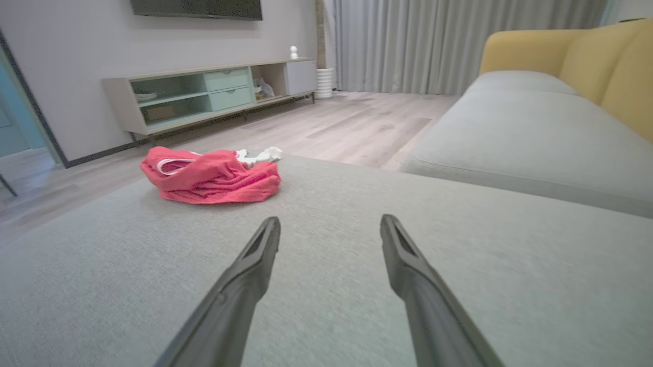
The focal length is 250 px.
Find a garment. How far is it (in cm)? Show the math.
Pixel: (211, 176)
Edge pixels: (145, 175), (279, 175)
Size in the image = 279 - 145 = 134 px
True size ≈ 19.7 cm
Distance = focal length × true size / size in the image = 250 × 19.7 / 134 = 36.8 cm
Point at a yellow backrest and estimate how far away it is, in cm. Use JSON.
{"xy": [586, 50], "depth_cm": 139.2}
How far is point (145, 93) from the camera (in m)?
1.84
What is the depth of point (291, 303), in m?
0.21
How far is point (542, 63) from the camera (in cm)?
199.9
